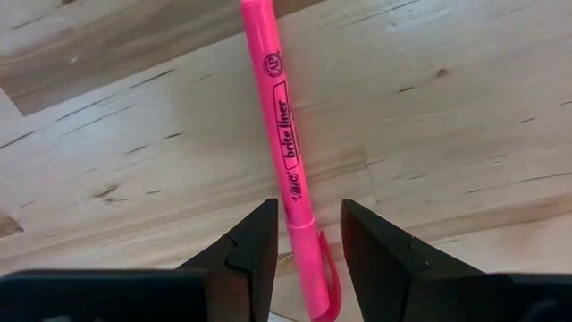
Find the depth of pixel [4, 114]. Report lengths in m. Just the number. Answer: 0.105
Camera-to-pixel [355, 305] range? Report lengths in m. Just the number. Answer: 0.141
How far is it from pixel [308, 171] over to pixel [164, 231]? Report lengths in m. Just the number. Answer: 0.069
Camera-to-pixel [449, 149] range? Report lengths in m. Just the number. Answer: 0.101
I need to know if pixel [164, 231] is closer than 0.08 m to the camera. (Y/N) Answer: N
